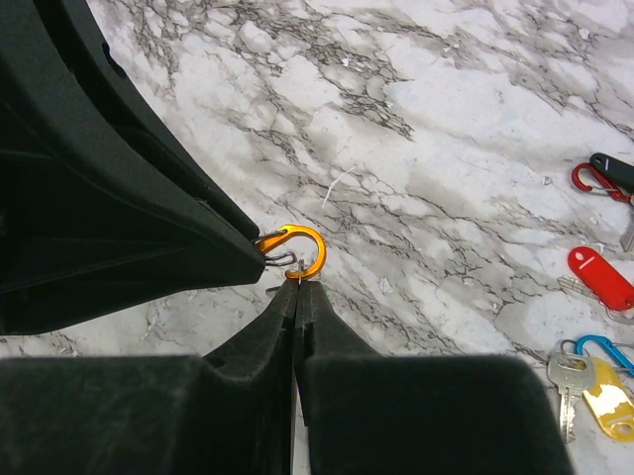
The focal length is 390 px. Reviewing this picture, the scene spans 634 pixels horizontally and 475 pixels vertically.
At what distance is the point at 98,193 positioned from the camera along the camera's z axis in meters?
0.094

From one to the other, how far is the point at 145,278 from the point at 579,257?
10.64 inches

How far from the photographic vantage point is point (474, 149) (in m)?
0.294

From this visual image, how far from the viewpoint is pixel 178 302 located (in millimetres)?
264

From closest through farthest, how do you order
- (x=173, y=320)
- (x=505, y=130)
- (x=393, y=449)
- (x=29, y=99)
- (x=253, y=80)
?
(x=393, y=449)
(x=29, y=99)
(x=173, y=320)
(x=505, y=130)
(x=253, y=80)

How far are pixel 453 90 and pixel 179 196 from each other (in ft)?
0.903

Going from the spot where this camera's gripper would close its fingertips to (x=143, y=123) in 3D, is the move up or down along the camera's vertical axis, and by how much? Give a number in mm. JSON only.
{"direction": "up", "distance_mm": 49}

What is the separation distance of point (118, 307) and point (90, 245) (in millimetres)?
26

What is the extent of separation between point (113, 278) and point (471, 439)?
0.397 feet

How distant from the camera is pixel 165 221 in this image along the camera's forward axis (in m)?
0.109

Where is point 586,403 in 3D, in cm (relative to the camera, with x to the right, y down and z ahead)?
(16.2, 9.9, 23.3)

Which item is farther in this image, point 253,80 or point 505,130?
point 253,80

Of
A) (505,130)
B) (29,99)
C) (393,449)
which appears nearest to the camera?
(393,449)

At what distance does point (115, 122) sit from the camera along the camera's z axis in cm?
9.7

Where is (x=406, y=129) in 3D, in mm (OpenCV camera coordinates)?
(68, -86, 302)

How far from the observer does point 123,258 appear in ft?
0.358

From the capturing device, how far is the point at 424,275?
26.4cm

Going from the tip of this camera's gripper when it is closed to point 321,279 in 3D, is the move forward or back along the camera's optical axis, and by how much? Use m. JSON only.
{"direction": "forward", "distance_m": 0.116}

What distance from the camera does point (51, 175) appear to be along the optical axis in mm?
86

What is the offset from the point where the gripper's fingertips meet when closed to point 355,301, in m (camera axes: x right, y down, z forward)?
(0.031, 0.023, 0.111)

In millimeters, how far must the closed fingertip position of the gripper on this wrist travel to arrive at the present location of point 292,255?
122

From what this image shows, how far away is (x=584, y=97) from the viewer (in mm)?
306

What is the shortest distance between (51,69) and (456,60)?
0.324 m

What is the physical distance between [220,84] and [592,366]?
333 millimetres

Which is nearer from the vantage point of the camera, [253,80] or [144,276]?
[144,276]

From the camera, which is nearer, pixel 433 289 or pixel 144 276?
pixel 144 276

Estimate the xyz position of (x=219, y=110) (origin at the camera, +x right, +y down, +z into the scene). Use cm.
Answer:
(-8.0, -10.4, 31.4)
